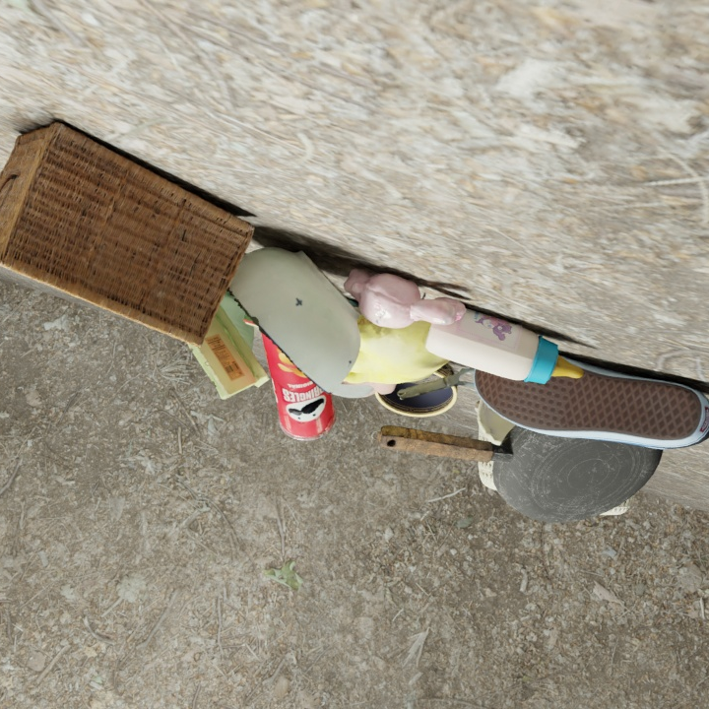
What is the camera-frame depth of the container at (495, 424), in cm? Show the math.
Opposite edges: (474, 406), (630, 507)
True size parallel to the image plane ≈ 26.3 cm
Size in the image = √((630 − 474)² + (507 − 406)²) = 186 px
Focal length ≈ 900 px
Depth = focal length × true size / size in the image = 900 × 26.3 / 186 = 127.3 cm
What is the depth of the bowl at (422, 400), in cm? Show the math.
Opposite edges: (378, 401), (453, 371)
True size parallel to the image plane ≈ 11.3 cm
Size in the image = √((453 − 378)² + (401 − 371)²) = 81 px
Depth = focal length × true size / size in the image = 900 × 11.3 / 81 = 125.6 cm
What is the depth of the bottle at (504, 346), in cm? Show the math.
Opposite edges: (431, 326), (582, 375)
True size parallel to the image plane ≈ 14.9 cm
Size in the image = √((582 − 431)² + (375 − 326)²) = 159 px
Depth = focal length × true size / size in the image = 900 × 14.9 / 159 = 84.3 cm
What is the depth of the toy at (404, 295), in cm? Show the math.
Opposite edges: (346, 278), (455, 322)
True size parallel to the image plane ≈ 10.5 cm
Size in the image = √((455 − 346)² + (322 − 278)²) = 118 px
Depth = focal length × true size / size in the image = 900 × 10.5 / 118 = 80.1 cm
